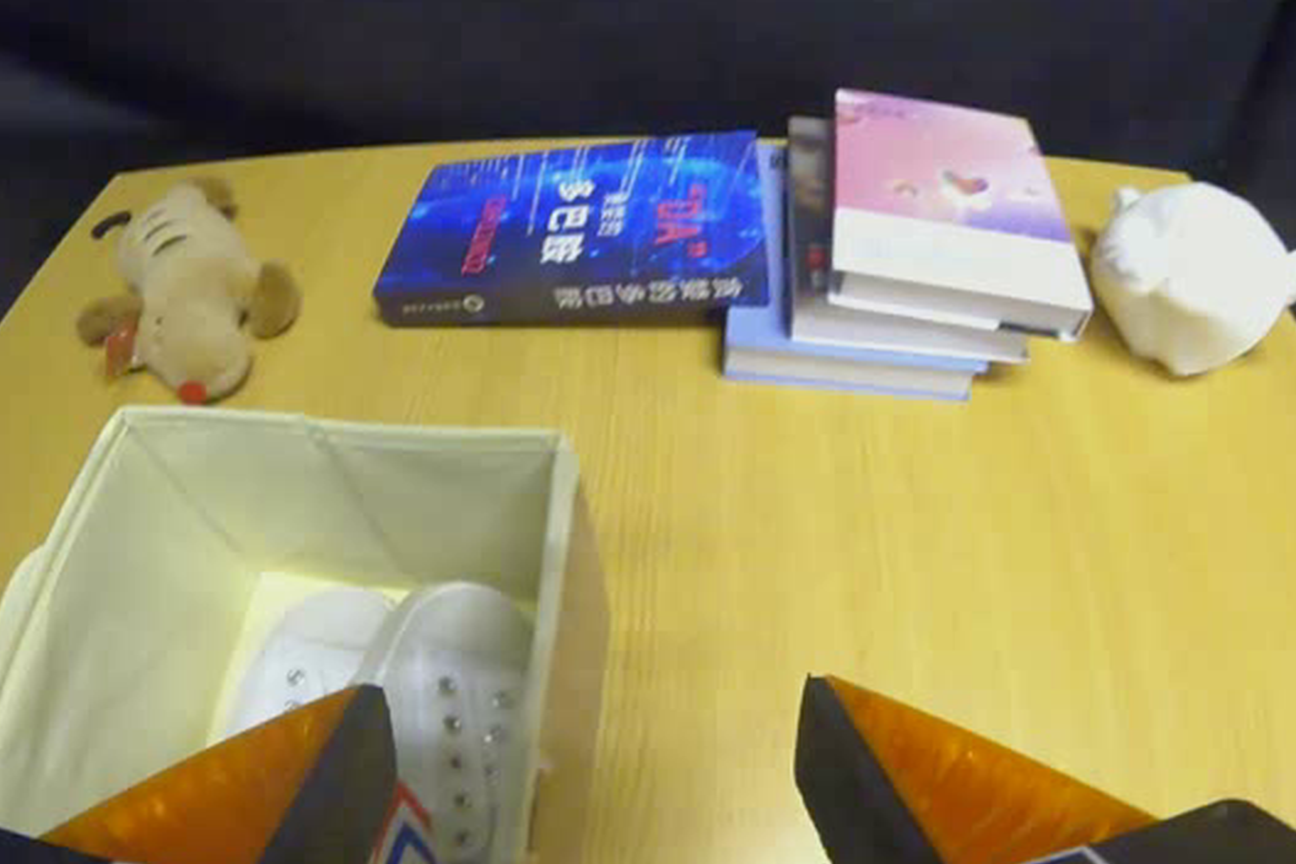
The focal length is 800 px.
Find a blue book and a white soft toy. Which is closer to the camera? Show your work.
Blue book: at (607, 229), depth ≈ 53.4 cm
White soft toy: at (1196, 273), depth ≈ 42.6 cm
Comparison: 42.6 < 53.4
Answer: white soft toy
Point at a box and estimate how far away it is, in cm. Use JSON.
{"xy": [224, 506], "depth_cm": 35.2}
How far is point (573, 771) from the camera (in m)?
0.279
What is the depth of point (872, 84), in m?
0.747
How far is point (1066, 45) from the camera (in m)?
0.692
